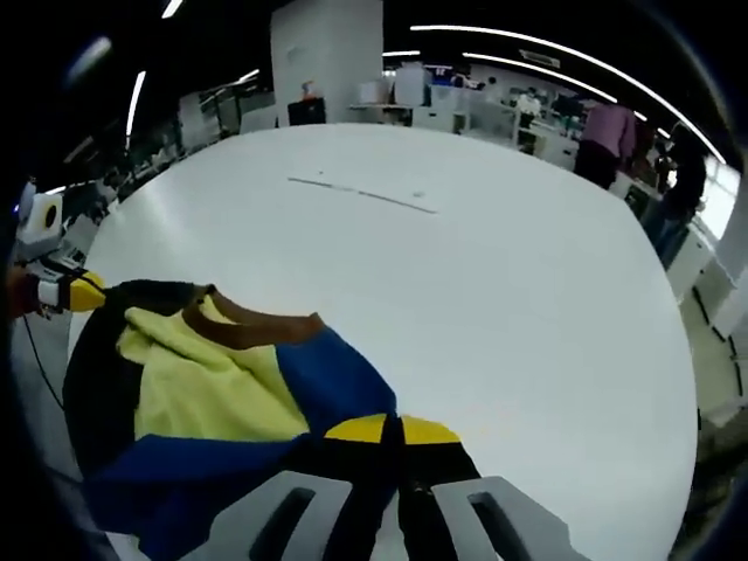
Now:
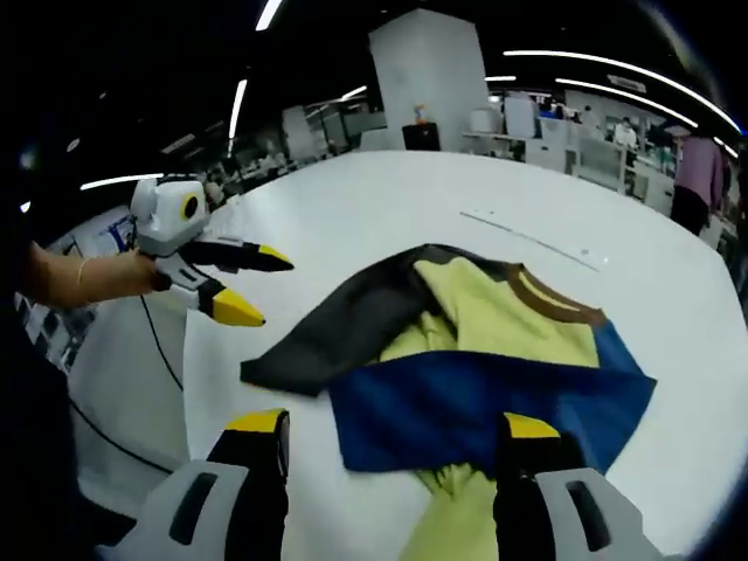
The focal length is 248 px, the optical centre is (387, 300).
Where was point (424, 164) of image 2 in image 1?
[288, 138]
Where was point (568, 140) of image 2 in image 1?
[459, 106]
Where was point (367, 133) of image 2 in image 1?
[248, 115]
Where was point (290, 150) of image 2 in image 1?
[183, 140]
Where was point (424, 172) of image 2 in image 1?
[283, 146]
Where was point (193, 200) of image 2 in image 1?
moved
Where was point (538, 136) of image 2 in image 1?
[427, 103]
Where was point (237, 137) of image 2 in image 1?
[134, 134]
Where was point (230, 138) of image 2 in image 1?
[127, 135]
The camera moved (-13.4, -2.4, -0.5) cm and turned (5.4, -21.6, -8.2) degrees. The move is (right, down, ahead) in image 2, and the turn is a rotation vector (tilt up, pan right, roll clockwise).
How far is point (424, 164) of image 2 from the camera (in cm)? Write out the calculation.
Same point in image 1: (288, 138)
Lens distortion: too large to triangulate
Depth by eye ≈ 88.5 cm
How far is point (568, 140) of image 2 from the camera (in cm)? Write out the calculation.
Same point in image 1: (459, 106)
Lens distortion: too large to triangulate
Depth by eye ≈ 133.4 cm
